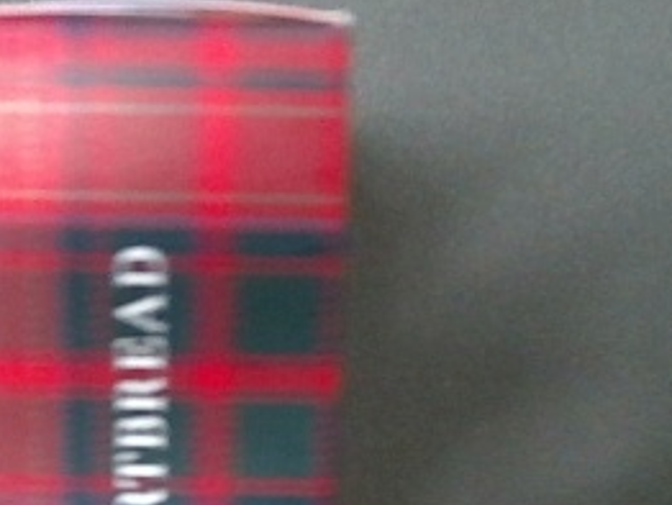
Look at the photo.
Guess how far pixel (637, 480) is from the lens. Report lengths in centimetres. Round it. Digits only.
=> 20
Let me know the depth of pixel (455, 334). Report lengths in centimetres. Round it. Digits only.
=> 20
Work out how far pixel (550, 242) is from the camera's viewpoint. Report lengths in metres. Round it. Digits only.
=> 0.20
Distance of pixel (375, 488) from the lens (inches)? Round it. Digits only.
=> 8
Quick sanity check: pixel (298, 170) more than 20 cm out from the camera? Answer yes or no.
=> no
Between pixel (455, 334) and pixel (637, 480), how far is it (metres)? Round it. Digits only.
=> 0.05
